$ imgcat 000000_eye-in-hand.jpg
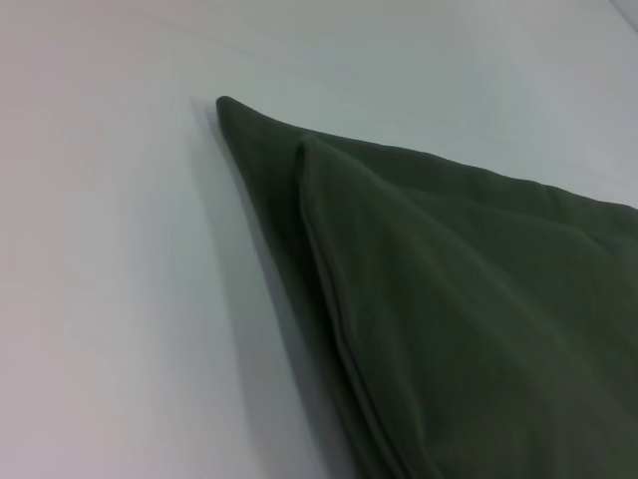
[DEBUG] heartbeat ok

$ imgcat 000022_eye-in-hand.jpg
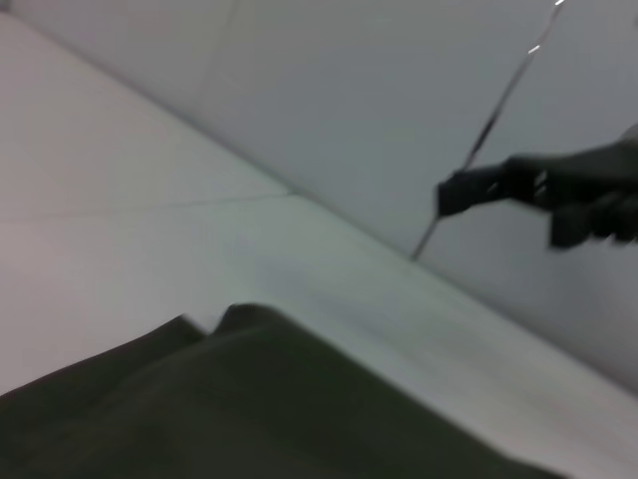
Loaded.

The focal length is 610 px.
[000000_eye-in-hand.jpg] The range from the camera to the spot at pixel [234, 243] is 24cm.
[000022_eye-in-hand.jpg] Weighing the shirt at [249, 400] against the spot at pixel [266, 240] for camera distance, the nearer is the shirt at [249, 400].
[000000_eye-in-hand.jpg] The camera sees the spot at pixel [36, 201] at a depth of 20cm.
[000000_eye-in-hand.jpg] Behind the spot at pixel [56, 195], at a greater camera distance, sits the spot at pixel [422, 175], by 13cm.
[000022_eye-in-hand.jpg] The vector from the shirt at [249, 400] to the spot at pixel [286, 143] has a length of 50cm.
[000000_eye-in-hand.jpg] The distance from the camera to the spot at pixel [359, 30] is 42cm.
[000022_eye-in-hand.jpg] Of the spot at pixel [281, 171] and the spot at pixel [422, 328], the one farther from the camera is the spot at pixel [281, 171].
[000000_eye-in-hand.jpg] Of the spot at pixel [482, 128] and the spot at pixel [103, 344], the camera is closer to the spot at pixel [103, 344].
